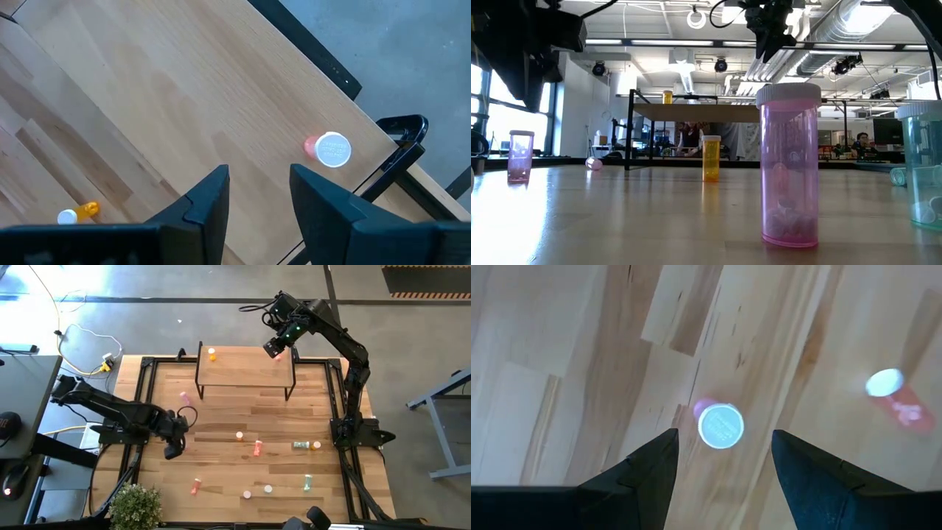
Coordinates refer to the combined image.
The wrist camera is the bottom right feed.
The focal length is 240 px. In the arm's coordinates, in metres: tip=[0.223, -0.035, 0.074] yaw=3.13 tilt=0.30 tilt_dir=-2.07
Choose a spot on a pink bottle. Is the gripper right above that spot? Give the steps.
Pink bottle: at (719, 424)
Spot straight below the gripper: (718, 428)
Gap right in the picture ≈ 0.001 m
Gap up in the picture ≈ 0.002 m
Picture right, in the arm's axes = (cos(yaw), sin(yaw)) = (cos(3.13), sin(3.13)) = (-1.000, 0.012)
Picture up, in the arm's axes = (-sin(yaw), cos(yaw)) = (-0.012, -1.000)
Move = gap right × picture right + gap up × picture up = 0.001 × (-1.000, 0.012) + 0.002 × (-0.012, -1.000) = (-0.001, -0.002) m
Goal = tip + move = (0.223, -0.035) + (-0.001, -0.002) = (0.222, -0.037) m
Distance to move = √((-0.001)² + (-0.002)²) = 0.002 m
Lined up (within 0.02 m)? 0.002 < 0.02, so yes
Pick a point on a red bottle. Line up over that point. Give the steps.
Red bottle: at (899, 397)
Spot straight below the gripper: (718, 428)
Gap right in the picture ≈ 0.195 m
Gap up in the picture ≈ 0.010 m
Picture right, in the arm's axes = (cos(yaw), sin(yaw)) = (cos(3.13), sin(3.13)) = (-1.000, 0.012)
Picture up, in the arm's axes = (-sin(yaw), cos(yaw)) = (-0.012, -1.000)
Move = gap right × picture right + gap up × picture up = 0.195 × (-1.000, 0.012) + 0.010 × (-0.012, -1.000) = (-0.195, -0.008) m
Goal = tip + move = (0.223, -0.035) + (-0.195, -0.008) = (0.028, -0.043) m
Distance to move = √((-0.195)² + (-0.008)²) = 0.195 m
Lined up already (within 0.02 m)? 0.195 ≥ 0.02, so no
